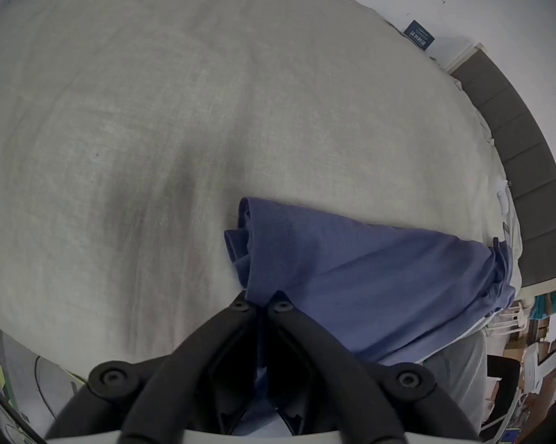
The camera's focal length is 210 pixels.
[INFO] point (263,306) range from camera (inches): 4.0
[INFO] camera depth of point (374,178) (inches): 7.5
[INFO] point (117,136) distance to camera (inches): 4.2
